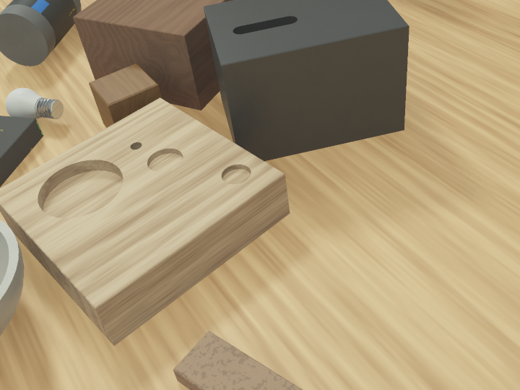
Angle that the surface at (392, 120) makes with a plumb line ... 0 degrees
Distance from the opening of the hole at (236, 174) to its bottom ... 0.3 centimetres
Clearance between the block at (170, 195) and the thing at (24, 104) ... 7.0 centimetres
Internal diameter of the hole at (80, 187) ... 4.7 centimetres
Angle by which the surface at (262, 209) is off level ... 90 degrees
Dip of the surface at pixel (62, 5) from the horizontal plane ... 69 degrees
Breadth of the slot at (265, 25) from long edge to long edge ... 1.0 centimetres
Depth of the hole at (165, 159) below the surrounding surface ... 0.4 centimetres
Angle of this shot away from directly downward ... 47 degrees
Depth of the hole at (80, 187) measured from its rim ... 0.8 centimetres
